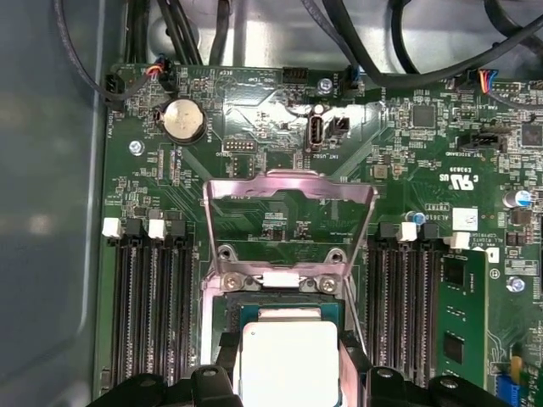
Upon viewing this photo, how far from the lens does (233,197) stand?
0.170 m

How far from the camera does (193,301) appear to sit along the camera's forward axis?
165 mm

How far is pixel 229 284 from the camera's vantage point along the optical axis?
16.2cm

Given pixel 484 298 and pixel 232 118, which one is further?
pixel 232 118

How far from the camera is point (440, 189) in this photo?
0.565 feet

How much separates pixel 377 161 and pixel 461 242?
0.180ft

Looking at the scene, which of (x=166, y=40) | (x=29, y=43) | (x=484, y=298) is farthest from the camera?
(x=166, y=40)

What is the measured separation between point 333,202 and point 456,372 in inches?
3.73

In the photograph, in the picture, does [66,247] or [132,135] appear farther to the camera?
[132,135]

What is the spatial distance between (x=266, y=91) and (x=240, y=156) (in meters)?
0.036

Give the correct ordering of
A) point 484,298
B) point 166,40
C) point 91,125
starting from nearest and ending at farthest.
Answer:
point 484,298 → point 91,125 → point 166,40

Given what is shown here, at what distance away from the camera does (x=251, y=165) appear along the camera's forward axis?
17.0 centimetres

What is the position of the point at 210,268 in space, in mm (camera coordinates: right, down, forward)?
(-29, 30, 165)

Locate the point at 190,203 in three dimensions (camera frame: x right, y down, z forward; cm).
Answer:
(-4.0, -0.2, 16.9)

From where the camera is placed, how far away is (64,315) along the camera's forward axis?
143mm

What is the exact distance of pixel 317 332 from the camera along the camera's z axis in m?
0.148

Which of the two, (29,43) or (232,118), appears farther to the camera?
(232,118)

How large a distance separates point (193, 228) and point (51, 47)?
9.5 centimetres

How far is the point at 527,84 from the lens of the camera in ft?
0.577

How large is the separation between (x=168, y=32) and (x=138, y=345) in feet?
0.542

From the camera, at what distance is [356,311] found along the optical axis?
0.166 m

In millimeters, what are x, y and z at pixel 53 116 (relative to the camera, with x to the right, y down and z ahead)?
(-85, -36, 131)

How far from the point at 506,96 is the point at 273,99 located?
0.123 m
